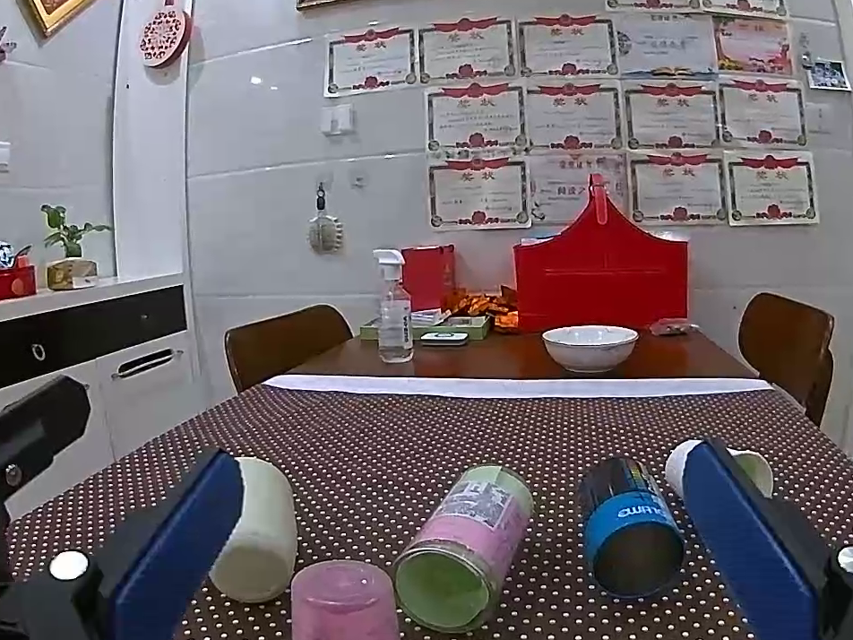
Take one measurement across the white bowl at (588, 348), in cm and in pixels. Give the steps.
True span ≈ 14.9 cm
Edge pixels: (546, 350), (633, 350)
Span in pixels = 633 - 546 = 87 px
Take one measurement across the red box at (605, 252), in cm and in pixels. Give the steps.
True span ≈ 41.5 cm
Edge pixels: (513, 255), (688, 250)
Span in pixels = √((688 - 513)² + (255 - 250)²) = 175 px
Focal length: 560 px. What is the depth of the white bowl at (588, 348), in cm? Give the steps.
Depth = focal length · true span / span in pixels = 560 · 14.9 / 87 = 95.9 cm
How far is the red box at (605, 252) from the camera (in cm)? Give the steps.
Depth = focal length · true span / span in pixels = 560 · 41.5 / 175 = 132.8 cm
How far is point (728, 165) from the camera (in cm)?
135.2
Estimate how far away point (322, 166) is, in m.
1.56
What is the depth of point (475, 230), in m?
1.50
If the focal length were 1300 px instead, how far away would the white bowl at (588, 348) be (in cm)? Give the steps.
Depth = focal length · true span / span in pixels = 1300 · 14.9 / 87 = 222.6 cm
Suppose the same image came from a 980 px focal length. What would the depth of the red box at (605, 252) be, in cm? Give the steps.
Depth = focal length · true span / span in pixels = 980 · 41.5 / 175 = 232.4 cm
